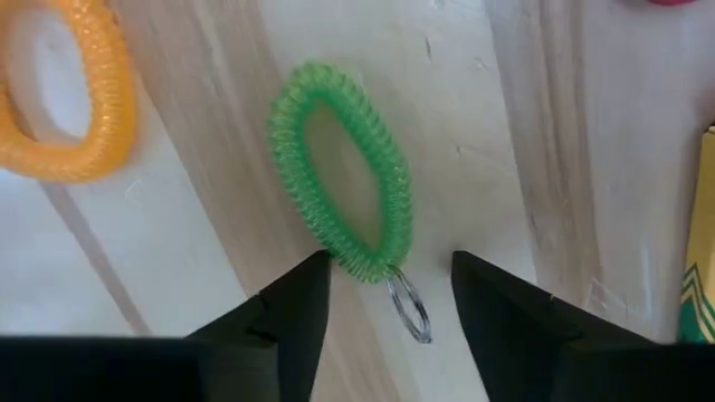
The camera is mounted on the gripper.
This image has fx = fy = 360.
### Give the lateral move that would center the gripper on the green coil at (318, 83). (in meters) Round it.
Left by 0.02 m

